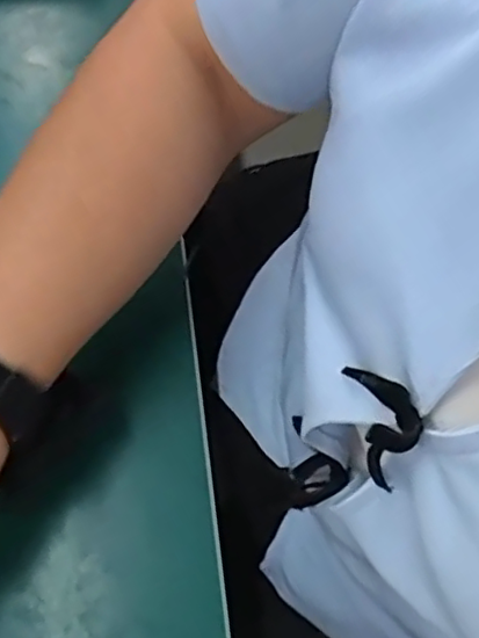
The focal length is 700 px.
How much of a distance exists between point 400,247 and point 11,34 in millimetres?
359

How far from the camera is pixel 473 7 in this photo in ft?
0.74

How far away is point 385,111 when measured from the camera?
0.851ft

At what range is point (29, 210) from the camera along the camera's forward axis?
296 millimetres

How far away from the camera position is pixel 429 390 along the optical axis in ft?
0.83

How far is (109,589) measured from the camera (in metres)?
0.42

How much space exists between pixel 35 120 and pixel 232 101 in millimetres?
204

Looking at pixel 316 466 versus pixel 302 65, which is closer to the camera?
pixel 302 65

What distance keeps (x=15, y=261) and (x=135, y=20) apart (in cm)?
12.9

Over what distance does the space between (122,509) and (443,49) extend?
12.47 inches

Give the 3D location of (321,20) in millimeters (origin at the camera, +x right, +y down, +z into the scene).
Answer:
(33, -123, 294)

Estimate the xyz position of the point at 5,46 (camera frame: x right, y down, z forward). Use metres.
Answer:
(-0.163, -0.187, 0.481)

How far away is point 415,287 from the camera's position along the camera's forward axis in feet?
0.84

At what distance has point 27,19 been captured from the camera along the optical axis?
0.50 m

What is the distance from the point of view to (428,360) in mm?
254

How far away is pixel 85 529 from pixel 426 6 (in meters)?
0.34

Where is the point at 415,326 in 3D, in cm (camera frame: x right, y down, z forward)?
(6.4, 0.3, 25.9)

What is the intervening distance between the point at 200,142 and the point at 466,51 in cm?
13.5

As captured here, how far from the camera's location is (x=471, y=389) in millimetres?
241
